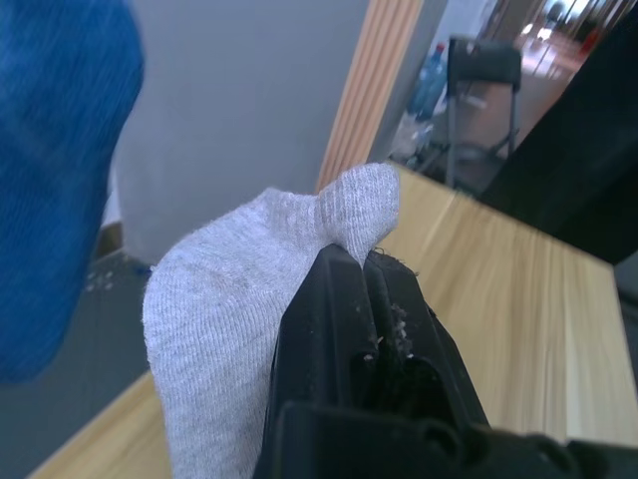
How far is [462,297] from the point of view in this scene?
0.962 feet

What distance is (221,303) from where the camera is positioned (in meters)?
0.09

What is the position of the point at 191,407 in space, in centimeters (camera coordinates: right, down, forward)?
(-2.5, 3.4, 7.8)

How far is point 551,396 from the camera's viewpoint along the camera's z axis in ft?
0.77

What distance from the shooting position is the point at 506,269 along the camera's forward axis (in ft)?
1.08

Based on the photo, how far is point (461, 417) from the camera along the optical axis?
2.23 inches

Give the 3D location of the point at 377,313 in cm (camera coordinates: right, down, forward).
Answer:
(1.0, 1.4, 7.0)

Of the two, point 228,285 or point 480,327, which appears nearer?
point 228,285

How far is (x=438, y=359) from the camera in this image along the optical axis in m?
0.06

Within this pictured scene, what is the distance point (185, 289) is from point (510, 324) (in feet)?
0.84

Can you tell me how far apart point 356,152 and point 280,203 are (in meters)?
0.34

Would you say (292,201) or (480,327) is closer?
(292,201)

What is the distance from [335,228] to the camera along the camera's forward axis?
0.10m

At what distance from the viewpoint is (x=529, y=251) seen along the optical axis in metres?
0.36

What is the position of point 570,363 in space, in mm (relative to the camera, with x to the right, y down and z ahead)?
(167, 83, 257)

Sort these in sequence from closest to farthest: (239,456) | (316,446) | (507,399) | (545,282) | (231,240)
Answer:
(316,446), (239,456), (231,240), (507,399), (545,282)

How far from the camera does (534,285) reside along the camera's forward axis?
318 millimetres

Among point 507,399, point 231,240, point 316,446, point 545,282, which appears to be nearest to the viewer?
point 316,446

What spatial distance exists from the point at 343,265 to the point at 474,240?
0.30 m

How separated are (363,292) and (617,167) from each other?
95.3cm

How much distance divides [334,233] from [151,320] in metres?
0.05

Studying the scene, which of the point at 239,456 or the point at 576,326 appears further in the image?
the point at 576,326

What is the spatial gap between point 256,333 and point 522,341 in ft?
0.80
